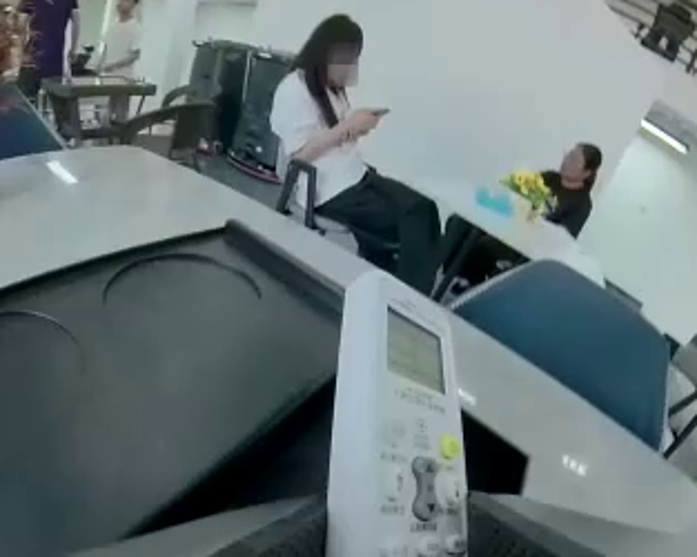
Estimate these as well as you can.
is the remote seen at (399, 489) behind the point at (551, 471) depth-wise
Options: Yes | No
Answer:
No
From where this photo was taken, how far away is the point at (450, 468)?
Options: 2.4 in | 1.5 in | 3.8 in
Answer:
3.8 in
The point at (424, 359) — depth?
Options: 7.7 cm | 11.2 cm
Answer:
11.2 cm
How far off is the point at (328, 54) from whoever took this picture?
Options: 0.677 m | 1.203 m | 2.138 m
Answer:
1.203 m
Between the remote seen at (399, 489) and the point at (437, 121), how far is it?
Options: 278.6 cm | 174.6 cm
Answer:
278.6 cm
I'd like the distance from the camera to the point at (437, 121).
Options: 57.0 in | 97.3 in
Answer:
97.3 in
